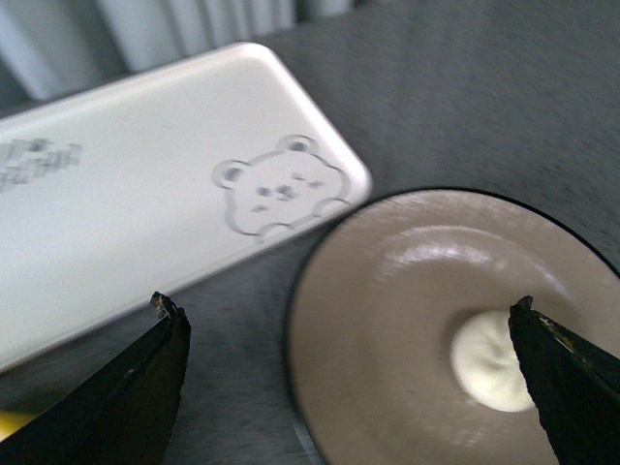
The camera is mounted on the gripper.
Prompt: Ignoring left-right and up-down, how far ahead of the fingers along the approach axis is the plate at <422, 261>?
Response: About 0.158 m, forward only.

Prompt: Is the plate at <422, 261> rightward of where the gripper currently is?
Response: Yes.

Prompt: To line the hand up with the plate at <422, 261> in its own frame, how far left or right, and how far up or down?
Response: You'd move 0.074 m to the right and 0.086 m down.

